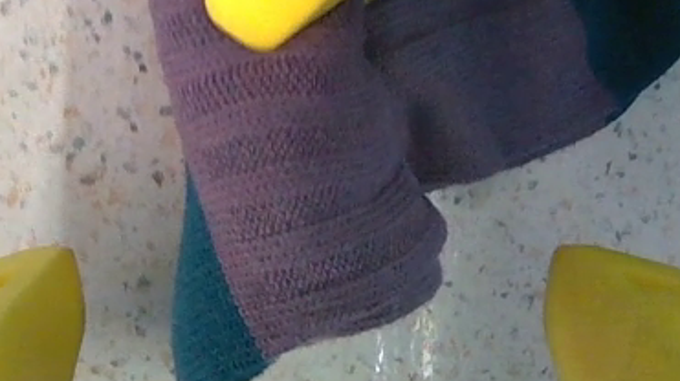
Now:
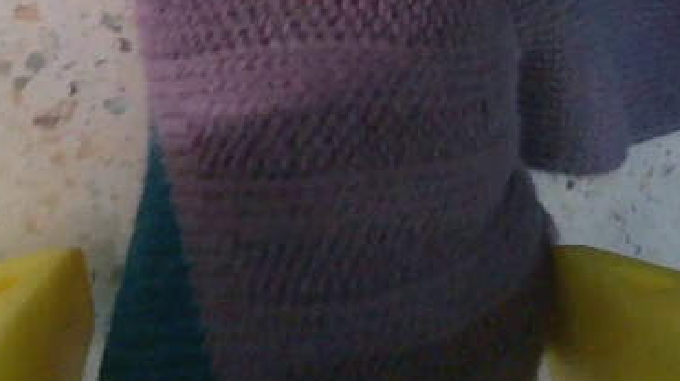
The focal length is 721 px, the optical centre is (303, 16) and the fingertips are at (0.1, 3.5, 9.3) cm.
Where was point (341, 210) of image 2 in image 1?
[281, 183]
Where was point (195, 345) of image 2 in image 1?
[216, 272]
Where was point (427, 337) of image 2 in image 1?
[336, 250]
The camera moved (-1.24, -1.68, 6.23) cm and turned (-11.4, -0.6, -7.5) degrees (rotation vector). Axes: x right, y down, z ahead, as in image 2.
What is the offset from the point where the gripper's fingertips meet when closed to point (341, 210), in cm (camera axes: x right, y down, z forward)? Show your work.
Same point in image 1: (281, 183)
Lens distortion: small
Corrected for the turn = (281, 183) rotated by (11.4, 0.6, 7.5) degrees = (277, 33)
Disparity in y = 33 - 210 = -177 px
Pixels from centre = 33 - 16 = 17 px
Depth = (focal length × move down - pixels from centre × move ahead) / disparity = (721 × (-1.68) - 17 × 6.23) / (-177) = (-1211.28 - 105.91) / (-177) = -1317.19 / (-177) = 7.4 cm
Right of the camera = (x - centre x) × depth / focal length = (341 - 303) × 7.4 / 721 = 0.4 cm
Down from the camera = (y - centre y) × depth / focal length = (210 - 16) × 7.4 / 721 = 2.0 cm
Offset = (right, down, depth) - fingertips = (0.4, 2.0, 7.4) - (0.1, 3.5, 9.3) = (0.3, -1.5, -1.9) cm
Between the fingers? no
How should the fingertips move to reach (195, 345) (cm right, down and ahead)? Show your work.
Same point in image 1: (216, 272)
Lens distortion: small
Corrected for the turn = (216, 272) rotated by (11.4, 0.6, 7.5) degrees = (206, 107)
Disparity in y = 107 - 345 = -238 px
Pixels from centre = 107 - 16 = 91 px
Depth = (focal length × move down - pixels from centre × move ahead) / disparity = (721 × (-1.68) - 91 × 6.23) / (-238) = (-1211.28 - 566.93) / (-238) = -1778.21 / (-238) = 7.5 cm
Right of the camera = (x - centre x) × depth / focal length = (195 - 303) × 7.5 / 721 = -1.1 cm
Down from the camera = (y - centre y) × depth / focal length = (345 - 16) × 7.5 / 721 = 3.4 cm
Offset = (right, down, depth) - fingertips = (-1.1, 3.4, 7.5) - (0.1, 3.5, 9.3) = (-1.2, -0.1, -1.8) cm
Between the fingers? yes
